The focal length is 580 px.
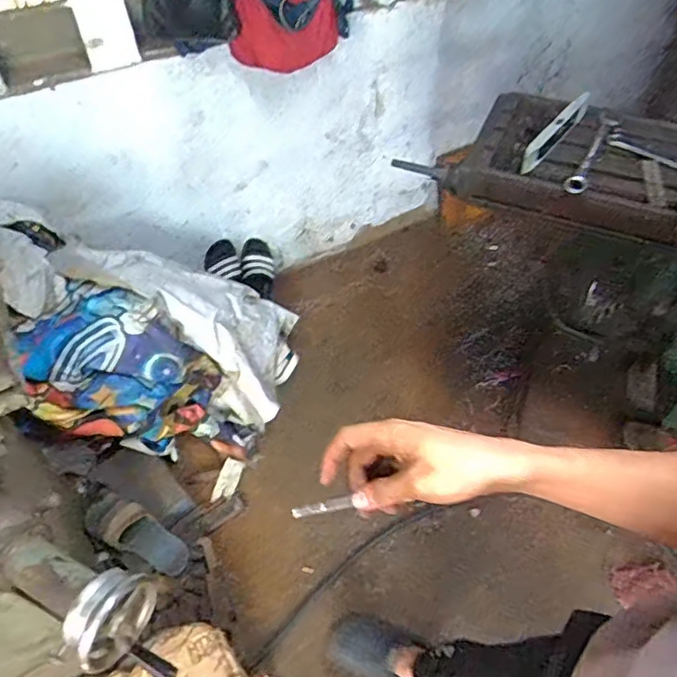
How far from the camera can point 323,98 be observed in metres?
1.677

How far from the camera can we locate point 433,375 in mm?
1854

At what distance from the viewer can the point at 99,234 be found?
5.347 ft

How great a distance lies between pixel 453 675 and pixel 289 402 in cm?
92.3

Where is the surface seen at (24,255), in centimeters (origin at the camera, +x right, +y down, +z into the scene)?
(-77.6, -20.5, 143.4)

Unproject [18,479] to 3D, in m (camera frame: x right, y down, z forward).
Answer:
(-0.590, 0.261, 1.069)

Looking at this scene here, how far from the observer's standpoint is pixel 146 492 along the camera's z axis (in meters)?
1.537

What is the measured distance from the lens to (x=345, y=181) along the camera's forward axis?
201.1cm

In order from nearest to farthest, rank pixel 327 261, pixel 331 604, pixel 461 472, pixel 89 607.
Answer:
pixel 461 472 → pixel 89 607 → pixel 331 604 → pixel 327 261

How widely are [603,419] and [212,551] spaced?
3.667 feet

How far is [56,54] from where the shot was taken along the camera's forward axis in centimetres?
132.9

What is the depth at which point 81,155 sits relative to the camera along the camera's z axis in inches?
58.95

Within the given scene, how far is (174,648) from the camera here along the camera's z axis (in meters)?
1.200

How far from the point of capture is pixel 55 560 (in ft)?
2.738

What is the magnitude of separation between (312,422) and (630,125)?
1.145 metres

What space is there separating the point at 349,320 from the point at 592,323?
83.3 centimetres

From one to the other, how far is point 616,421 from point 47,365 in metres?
1.472

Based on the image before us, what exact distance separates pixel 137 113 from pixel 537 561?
1519 millimetres

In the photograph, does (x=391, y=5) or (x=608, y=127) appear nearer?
(x=608, y=127)

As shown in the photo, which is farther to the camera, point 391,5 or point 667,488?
point 391,5

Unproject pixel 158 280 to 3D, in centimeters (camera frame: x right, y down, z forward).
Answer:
(-43.3, -13.9, 139.6)

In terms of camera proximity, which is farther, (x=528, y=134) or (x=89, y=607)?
(x=528, y=134)

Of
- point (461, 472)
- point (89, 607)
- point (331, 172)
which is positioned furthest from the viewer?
point (331, 172)
